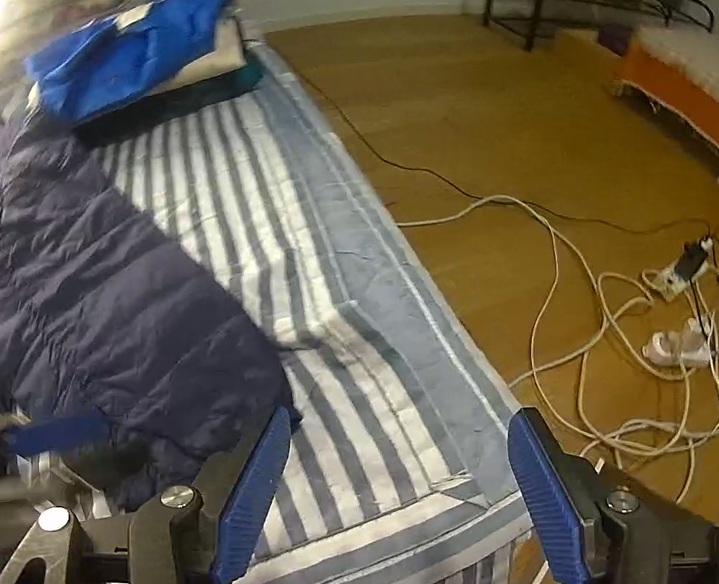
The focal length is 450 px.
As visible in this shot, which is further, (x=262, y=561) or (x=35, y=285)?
(x=35, y=285)

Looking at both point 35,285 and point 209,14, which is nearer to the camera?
point 35,285

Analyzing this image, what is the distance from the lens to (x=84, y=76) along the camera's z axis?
417 mm

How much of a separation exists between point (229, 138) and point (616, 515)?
0.477 meters

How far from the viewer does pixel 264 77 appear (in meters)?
0.573

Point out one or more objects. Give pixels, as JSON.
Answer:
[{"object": "cuff", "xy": [246, 405]}, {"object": "cables", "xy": [629, 355]}]

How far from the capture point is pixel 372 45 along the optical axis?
1457 mm

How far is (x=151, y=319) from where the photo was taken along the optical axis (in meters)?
0.285

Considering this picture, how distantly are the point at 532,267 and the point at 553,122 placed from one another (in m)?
0.598

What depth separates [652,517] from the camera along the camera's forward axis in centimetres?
6.4

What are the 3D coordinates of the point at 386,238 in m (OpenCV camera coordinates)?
(0.023, -0.045, 0.371)

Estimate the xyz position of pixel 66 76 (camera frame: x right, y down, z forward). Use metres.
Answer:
(-0.361, -0.256, 0.406)

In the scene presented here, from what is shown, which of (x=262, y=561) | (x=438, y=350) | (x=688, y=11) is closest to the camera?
(x=262, y=561)

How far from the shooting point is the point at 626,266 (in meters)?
0.763

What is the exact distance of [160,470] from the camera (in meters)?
0.226

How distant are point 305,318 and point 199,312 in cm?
7.3

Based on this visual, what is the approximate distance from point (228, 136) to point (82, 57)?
24.1 cm

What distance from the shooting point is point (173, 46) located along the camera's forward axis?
0.428m
